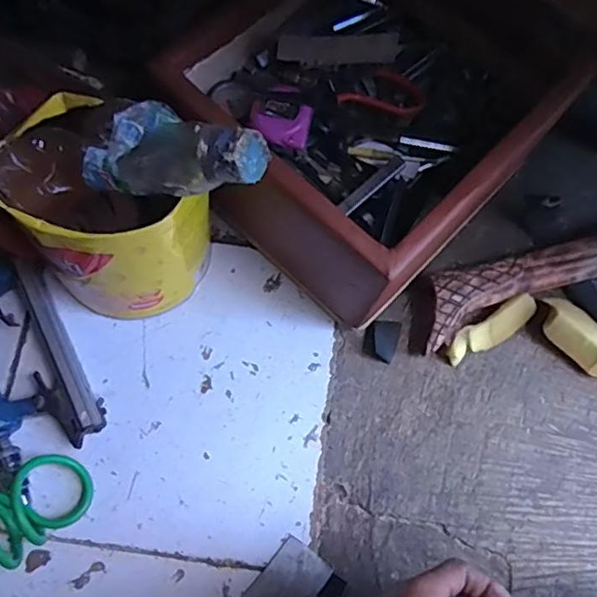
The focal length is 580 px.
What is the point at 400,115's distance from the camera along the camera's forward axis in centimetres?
56.7

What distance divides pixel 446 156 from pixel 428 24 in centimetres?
13.4

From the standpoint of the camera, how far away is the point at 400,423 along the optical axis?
1.816ft

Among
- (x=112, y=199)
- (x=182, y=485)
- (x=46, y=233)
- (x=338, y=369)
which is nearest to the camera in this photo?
(x=46, y=233)

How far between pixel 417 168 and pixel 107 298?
1.011ft

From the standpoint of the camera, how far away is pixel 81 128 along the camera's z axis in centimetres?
45.1

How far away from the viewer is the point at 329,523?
1.708 ft

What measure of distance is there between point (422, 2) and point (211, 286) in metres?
0.345

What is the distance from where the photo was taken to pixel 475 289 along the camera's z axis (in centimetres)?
56.9

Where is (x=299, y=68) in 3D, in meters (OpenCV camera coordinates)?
(0.001, -0.218, 0.571)

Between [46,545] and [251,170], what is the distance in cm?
36.2

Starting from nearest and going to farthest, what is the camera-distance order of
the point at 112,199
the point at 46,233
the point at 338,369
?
the point at 46,233 → the point at 112,199 → the point at 338,369

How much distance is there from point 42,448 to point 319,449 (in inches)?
9.62

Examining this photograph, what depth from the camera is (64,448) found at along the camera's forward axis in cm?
50.2

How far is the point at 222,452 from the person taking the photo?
520 mm

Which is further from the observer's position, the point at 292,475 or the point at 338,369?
the point at 338,369

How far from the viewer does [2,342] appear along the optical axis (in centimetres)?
53.1

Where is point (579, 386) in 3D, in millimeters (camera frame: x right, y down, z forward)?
(270, 86, 567)

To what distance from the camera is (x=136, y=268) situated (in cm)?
46.7

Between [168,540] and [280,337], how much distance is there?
20.7 cm

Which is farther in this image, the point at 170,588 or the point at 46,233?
the point at 170,588

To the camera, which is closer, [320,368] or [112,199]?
[112,199]

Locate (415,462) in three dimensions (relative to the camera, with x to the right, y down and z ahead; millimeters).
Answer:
(108, 154, 540)
